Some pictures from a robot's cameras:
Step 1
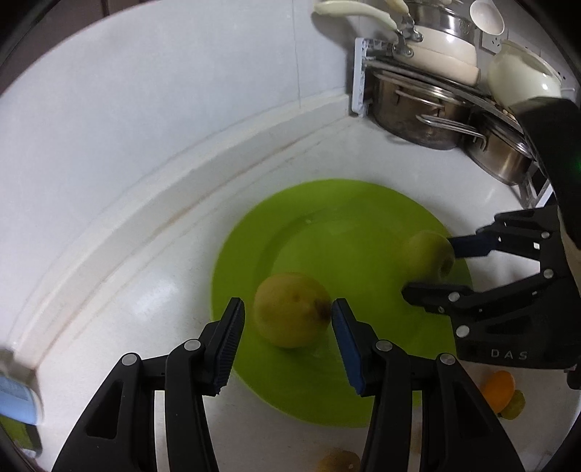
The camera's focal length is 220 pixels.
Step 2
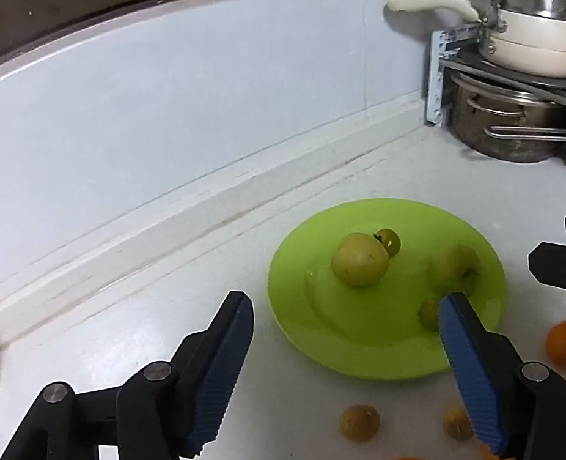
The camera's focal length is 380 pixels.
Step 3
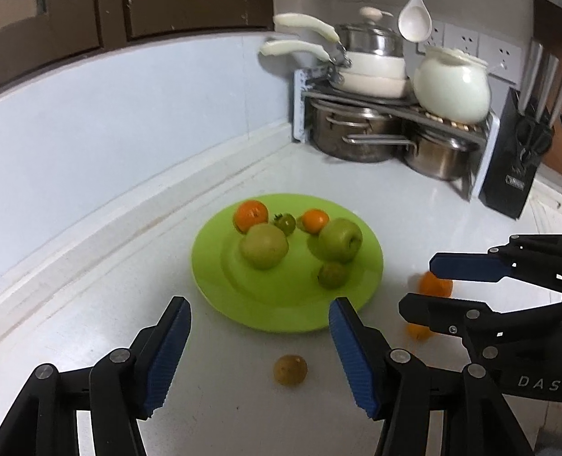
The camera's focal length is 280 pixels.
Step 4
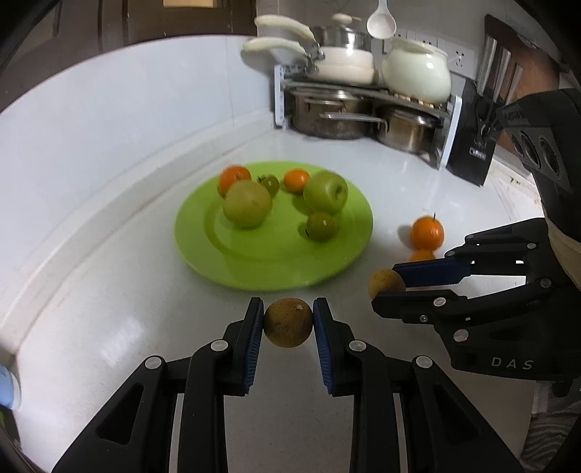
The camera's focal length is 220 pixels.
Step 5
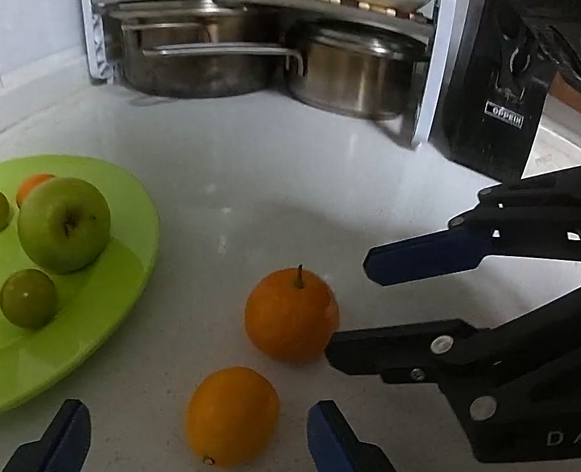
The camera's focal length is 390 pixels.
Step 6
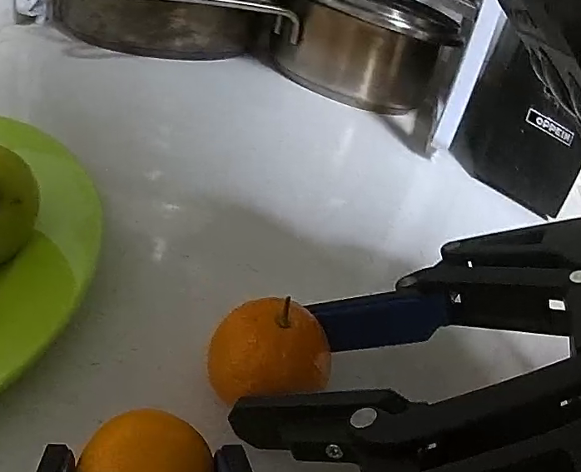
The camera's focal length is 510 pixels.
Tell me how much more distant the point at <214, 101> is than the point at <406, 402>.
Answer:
Approx. 243 millimeters
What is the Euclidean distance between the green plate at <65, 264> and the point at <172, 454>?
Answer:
Approx. 101 millimeters
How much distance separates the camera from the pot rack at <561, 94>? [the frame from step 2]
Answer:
Approx. 365 millimeters
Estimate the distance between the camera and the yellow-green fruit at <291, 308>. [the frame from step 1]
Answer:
Approx. 108 millimeters
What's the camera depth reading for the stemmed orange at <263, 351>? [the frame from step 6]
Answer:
Approx. 153 millimeters
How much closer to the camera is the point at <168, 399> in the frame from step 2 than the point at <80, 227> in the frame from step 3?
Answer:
215 millimeters
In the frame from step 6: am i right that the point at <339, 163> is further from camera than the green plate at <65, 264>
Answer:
Yes
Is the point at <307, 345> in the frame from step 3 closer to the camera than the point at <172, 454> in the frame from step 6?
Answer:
No
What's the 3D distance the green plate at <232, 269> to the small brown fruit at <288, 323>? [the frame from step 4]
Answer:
Approx. 95 millimeters
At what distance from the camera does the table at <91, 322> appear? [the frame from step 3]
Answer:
Approx. 246 millimeters
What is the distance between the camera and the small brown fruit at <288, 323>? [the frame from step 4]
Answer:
Approx. 110 millimeters
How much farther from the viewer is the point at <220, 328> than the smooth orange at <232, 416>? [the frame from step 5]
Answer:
Approx. 60 millimeters
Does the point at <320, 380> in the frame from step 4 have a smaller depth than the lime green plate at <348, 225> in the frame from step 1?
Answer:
Yes
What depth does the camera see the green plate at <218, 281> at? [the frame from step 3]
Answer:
Approx. 284 millimeters
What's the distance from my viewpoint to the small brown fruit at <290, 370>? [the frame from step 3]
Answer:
Approx. 203 millimeters
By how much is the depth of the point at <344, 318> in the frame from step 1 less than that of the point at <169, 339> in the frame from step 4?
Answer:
62 millimeters
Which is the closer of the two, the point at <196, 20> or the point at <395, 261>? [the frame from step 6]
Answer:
The point at <395, 261>
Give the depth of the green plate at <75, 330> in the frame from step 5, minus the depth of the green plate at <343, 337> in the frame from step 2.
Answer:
-155 millimeters
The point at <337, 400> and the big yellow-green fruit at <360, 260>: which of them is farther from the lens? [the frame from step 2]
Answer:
The big yellow-green fruit at <360, 260>
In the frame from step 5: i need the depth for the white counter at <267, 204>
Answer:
Approx. 267 millimeters
